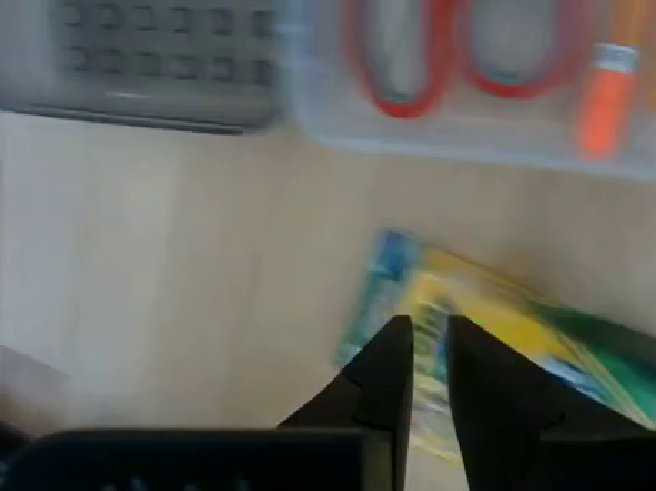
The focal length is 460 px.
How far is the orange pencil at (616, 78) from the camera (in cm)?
14.6
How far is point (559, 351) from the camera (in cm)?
15.7
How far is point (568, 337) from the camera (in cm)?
15.7
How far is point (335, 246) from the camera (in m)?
0.191
